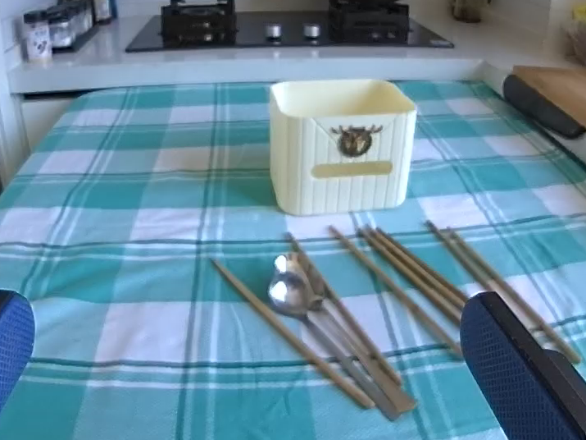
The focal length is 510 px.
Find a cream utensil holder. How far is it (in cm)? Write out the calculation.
Position in the image: (338, 139)
Edges: (270, 149), (413, 145)
Size in pixels = √((413 − 270)² + (149 − 145)²) = 143 px
True size ≈ 16.6 cm
Distance from the camera = focal length × true size ÷ size in pixels = 510 × 16.6 ÷ 143 = 59.2 cm
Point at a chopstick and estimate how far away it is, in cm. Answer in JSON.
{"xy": [270, 317], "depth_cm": 43.8}
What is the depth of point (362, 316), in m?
0.437
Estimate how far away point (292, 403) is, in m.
0.351
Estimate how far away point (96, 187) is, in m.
0.661
